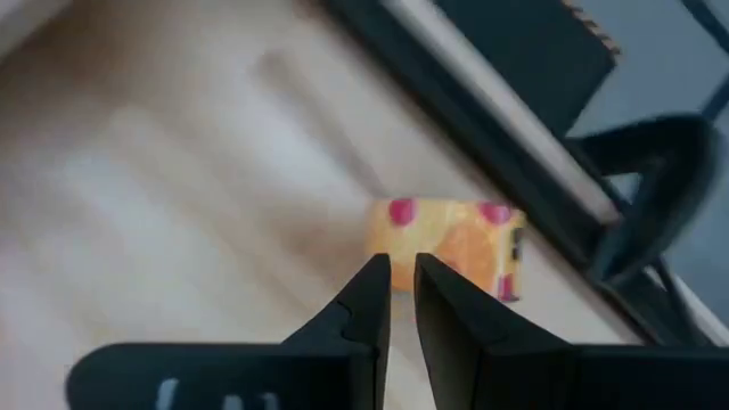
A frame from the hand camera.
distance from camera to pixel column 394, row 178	0.187 m
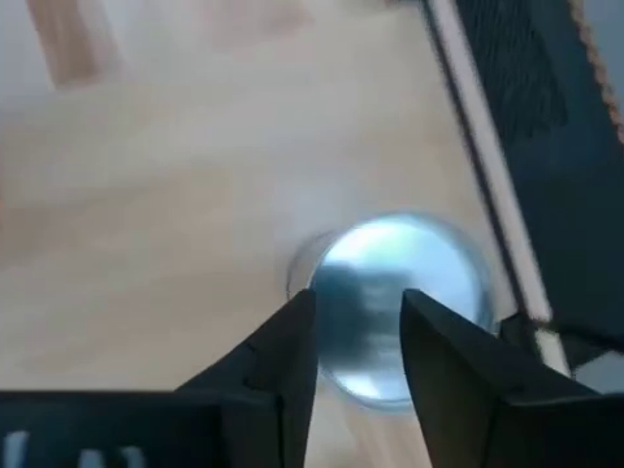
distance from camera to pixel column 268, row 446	0.051 m
